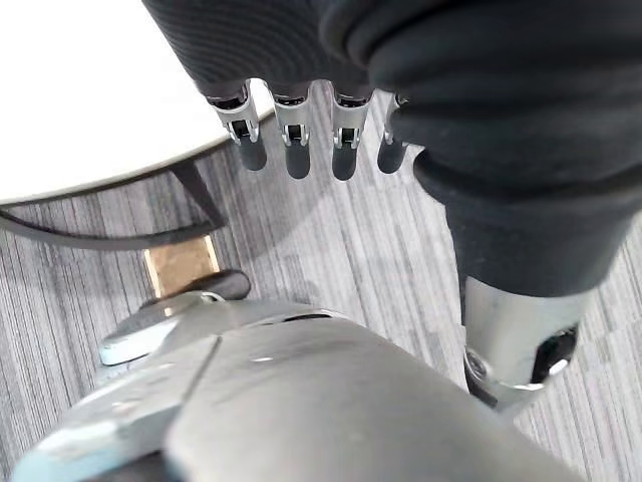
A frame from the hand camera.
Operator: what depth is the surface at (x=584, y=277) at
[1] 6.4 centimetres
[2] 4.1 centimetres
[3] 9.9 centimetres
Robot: [1]
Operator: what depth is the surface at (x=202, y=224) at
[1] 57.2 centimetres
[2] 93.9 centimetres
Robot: [1]
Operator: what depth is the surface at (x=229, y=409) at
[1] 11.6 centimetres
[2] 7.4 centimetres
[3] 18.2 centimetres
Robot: [1]
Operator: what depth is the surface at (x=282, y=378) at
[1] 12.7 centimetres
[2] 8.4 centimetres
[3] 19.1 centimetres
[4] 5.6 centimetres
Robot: [1]
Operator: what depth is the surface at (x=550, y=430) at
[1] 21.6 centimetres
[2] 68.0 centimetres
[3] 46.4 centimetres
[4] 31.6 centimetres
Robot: [2]
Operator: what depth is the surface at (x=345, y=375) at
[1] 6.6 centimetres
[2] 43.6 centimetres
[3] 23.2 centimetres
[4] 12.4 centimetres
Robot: [4]
